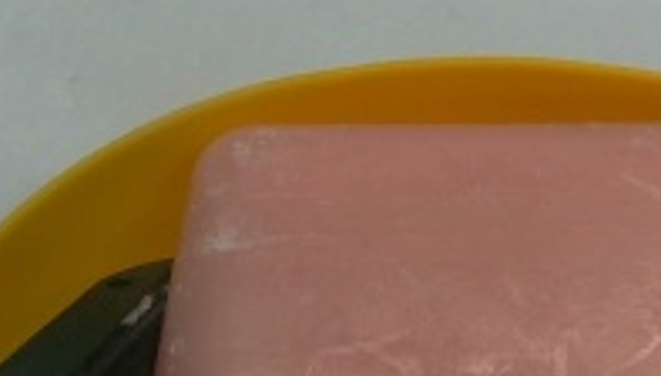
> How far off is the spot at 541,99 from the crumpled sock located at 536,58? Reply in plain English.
The camera can't see the crumpled sock from here.
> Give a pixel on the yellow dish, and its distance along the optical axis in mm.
15,260, 99 mm
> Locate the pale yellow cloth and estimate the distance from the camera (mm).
I don't see any pale yellow cloth in this image.
